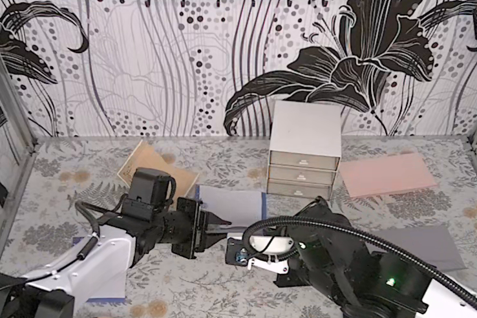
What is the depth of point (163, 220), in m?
0.767
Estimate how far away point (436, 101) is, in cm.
119.1
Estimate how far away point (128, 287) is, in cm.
96.6
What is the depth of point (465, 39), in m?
1.057
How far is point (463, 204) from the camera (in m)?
1.104
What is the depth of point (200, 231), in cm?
79.7
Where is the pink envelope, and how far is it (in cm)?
(388, 173), 116.1 cm
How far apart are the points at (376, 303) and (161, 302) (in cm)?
53.3
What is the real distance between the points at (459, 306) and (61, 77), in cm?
97.4
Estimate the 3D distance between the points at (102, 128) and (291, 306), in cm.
67.2
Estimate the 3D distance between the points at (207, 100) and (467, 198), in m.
0.669
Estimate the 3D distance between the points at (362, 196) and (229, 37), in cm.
47.9
